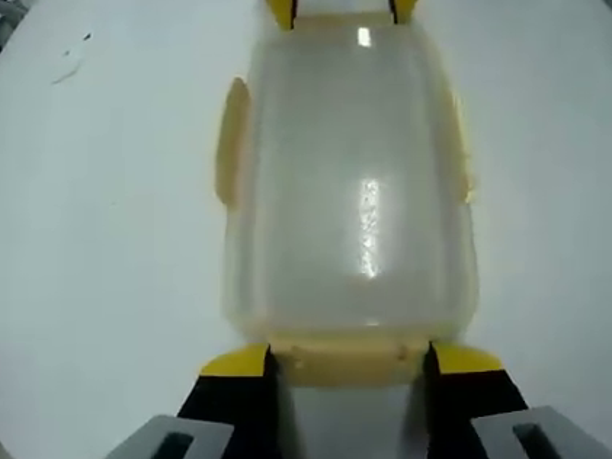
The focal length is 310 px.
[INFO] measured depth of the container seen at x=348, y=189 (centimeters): 13.6
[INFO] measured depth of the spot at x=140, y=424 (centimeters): 13.4
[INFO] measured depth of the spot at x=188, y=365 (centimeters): 13.7
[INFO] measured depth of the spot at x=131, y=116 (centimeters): 17.8
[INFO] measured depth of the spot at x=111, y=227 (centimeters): 16.2
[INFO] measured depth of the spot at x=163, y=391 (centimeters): 13.6
